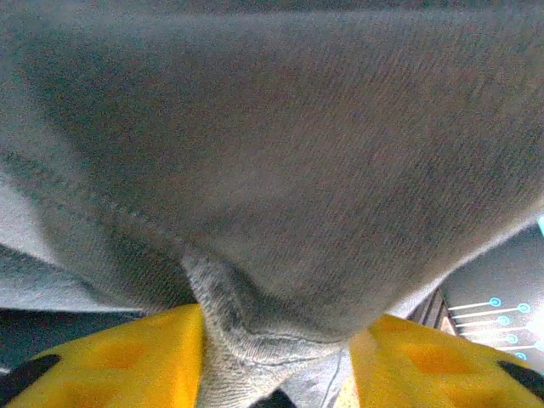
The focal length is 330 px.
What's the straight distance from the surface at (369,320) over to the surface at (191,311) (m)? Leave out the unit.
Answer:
0.045
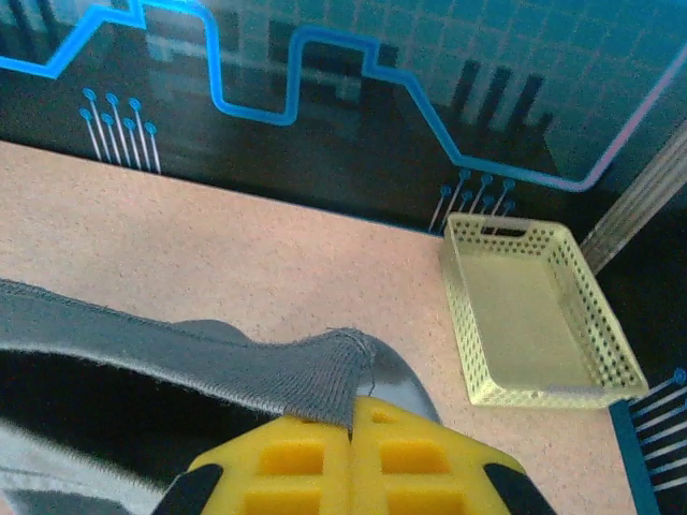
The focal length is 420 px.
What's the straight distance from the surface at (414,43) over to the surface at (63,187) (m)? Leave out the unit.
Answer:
0.598
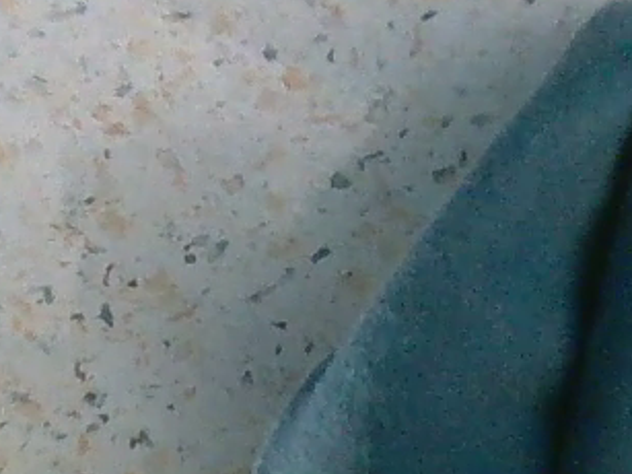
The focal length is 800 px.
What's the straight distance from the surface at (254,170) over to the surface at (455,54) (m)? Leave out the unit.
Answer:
0.035
